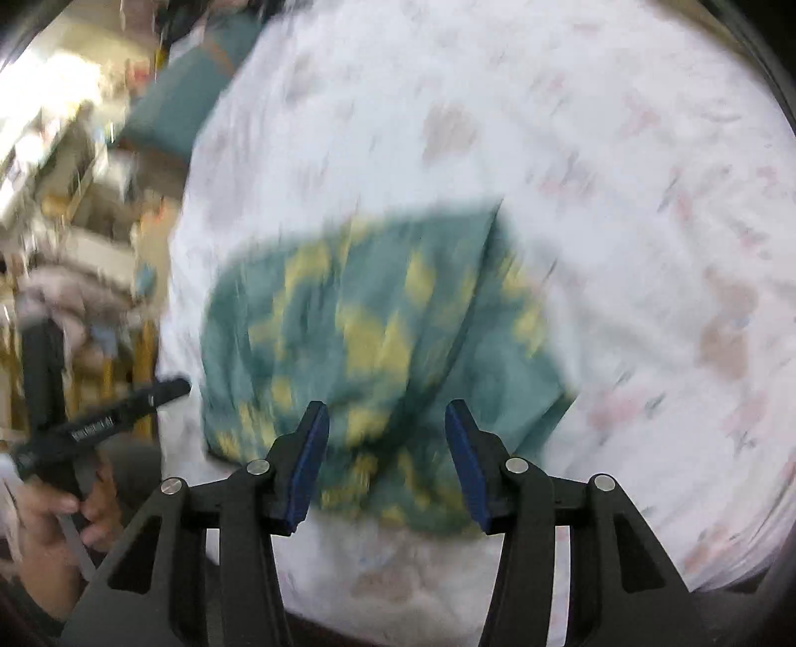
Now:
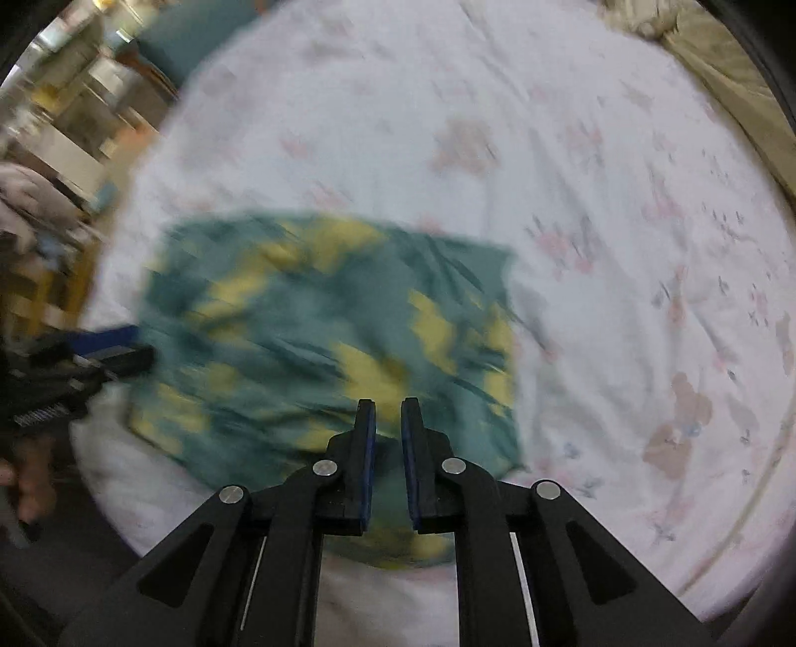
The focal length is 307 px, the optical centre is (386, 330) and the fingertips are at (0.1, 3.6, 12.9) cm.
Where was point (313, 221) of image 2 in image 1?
[336, 235]
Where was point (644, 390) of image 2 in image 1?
[677, 294]
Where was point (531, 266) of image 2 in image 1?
[534, 214]
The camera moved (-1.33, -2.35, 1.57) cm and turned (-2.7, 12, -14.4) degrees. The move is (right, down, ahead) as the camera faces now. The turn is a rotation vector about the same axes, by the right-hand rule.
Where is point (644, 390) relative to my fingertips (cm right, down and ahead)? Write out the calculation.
In image 1: (677, 294)
Lens distortion: too large to triangulate
Depth ≈ 13.4 cm
Right of the camera ≈ 15.6 cm
Down from the camera ≈ 3.6 cm
Offset = (right, down, depth) - fingertips = (15.6, 3.6, 13.4) - (0.1, 3.6, 12.9) = (15.5, 0.0, 0.5) cm
Between the fingers? no
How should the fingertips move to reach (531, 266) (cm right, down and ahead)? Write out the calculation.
In image 1: (534, 214)
Lens distortion: too large to triangulate
Depth ≈ 17.5 cm
Right of the camera ≈ 9.2 cm
Down from the camera ≈ -4.1 cm
Offset = (right, down, depth) - fingertips = (9.2, -4.1, 17.5) - (0.1, 3.6, 12.9) = (9.1, -7.7, 4.6) cm
Between the fingers? no
